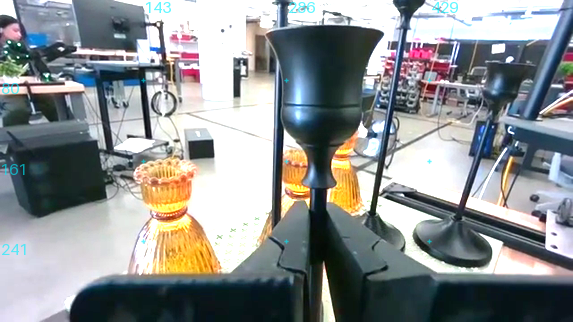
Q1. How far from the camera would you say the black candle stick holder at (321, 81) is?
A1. 7.8 cm

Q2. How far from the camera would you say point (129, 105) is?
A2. 454.7 cm

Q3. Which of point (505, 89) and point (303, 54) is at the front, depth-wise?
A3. point (303, 54)

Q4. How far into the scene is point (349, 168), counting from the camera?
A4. 34.1 cm

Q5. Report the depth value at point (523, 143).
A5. 96.4 cm

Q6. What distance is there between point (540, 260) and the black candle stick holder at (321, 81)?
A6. 61.2 cm

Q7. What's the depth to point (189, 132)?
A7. 342.7 cm

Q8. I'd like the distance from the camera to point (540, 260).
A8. 48.6 cm

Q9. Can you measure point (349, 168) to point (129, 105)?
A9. 502.8 cm

